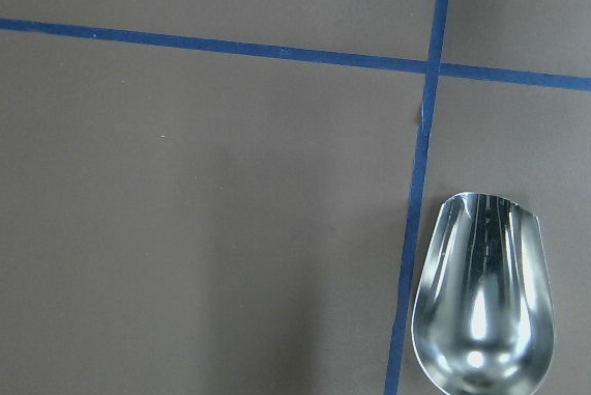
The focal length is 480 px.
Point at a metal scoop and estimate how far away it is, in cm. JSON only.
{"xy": [482, 314], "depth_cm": 35.1}
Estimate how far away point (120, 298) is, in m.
0.40
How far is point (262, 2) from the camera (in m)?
0.40
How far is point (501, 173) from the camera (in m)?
0.37
